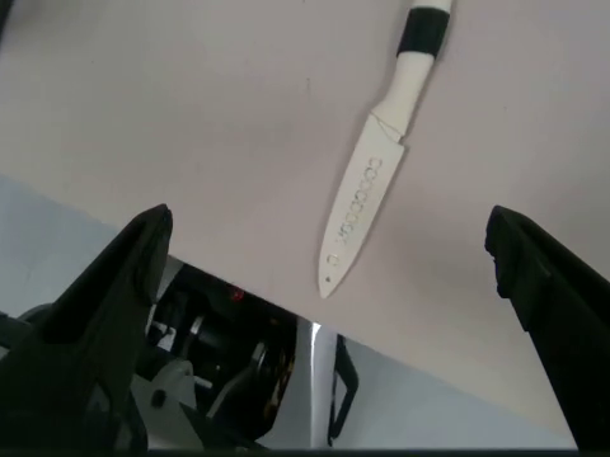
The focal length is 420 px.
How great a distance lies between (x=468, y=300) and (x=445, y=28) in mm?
158

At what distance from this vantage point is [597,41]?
22.4 cm

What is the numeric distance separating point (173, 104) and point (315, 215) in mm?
120

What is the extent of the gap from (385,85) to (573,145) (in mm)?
111

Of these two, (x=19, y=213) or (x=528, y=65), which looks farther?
(x=19, y=213)

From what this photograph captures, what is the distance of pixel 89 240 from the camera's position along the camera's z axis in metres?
1.06

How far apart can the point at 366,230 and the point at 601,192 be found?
0.436 feet

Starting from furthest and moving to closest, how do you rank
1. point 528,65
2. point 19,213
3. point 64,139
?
point 19,213, point 64,139, point 528,65

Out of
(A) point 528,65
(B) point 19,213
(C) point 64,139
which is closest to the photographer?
(A) point 528,65

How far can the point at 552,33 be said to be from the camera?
227 millimetres

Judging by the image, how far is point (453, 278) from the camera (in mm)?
251

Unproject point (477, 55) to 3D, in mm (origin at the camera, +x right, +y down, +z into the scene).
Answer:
(98, -99, 235)

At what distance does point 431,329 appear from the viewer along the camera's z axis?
0.844ft

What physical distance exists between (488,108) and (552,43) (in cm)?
4.7

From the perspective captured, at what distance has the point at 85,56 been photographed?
28.1 cm

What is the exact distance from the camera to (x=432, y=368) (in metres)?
0.26

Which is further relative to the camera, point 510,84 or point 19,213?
point 19,213

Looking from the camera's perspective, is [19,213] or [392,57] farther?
[19,213]

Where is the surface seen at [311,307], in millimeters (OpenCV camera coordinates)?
(4, 52, 271)

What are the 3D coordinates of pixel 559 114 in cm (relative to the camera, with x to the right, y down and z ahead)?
(14.3, -6.4, 23.0)

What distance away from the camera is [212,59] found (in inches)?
10.40

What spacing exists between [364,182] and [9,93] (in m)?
0.27

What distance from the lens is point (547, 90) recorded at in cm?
23.0
